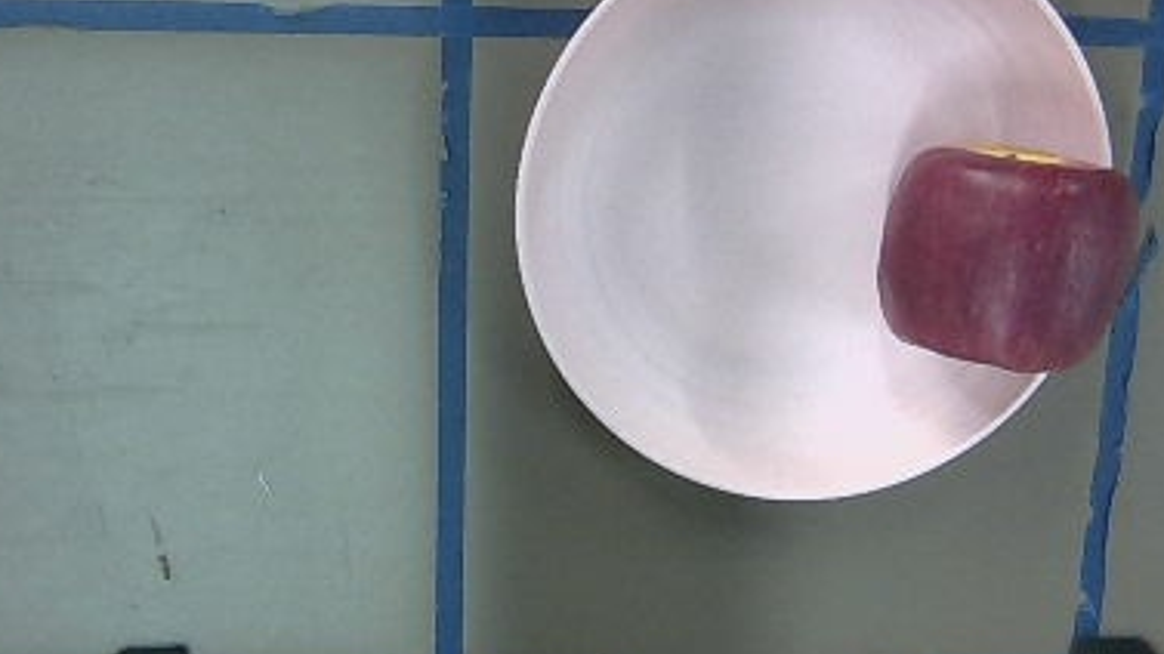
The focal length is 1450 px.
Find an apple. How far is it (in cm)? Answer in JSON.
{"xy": [1008, 242], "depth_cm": 42.8}
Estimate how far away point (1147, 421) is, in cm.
52.1
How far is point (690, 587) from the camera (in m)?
0.53
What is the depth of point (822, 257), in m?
0.49
